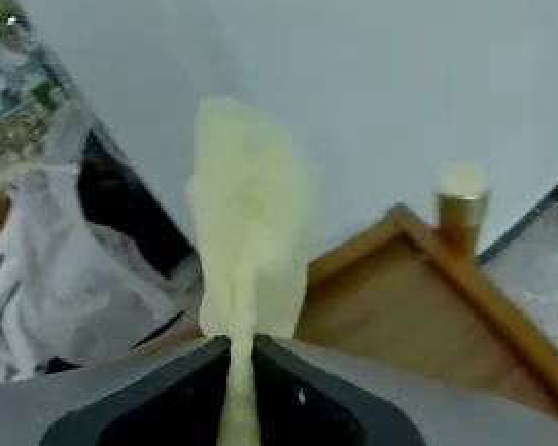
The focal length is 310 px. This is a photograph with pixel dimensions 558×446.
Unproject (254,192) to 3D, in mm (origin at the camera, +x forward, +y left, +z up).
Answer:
(133, 10, 13)

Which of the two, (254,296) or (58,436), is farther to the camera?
(254,296)

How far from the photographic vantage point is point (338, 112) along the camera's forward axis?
1.150 feet

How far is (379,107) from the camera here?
0.373 m

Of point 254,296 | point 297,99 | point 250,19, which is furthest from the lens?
point 297,99

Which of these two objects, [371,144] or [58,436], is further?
[371,144]

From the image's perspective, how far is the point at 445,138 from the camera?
460mm

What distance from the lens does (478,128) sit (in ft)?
1.580

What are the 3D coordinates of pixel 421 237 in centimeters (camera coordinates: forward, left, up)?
(15.7, -7.3, -0.8)

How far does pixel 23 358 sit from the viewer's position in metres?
0.357

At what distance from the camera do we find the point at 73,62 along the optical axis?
19.7 centimetres

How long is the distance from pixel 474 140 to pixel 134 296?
57.9cm

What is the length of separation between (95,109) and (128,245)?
0.223 m

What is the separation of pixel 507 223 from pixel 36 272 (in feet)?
3.257

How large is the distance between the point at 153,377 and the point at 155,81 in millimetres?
237

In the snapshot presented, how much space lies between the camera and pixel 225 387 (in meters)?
0.101

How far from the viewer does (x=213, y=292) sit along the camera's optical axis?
0.120 m

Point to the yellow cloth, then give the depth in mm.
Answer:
(250,210), 130 mm
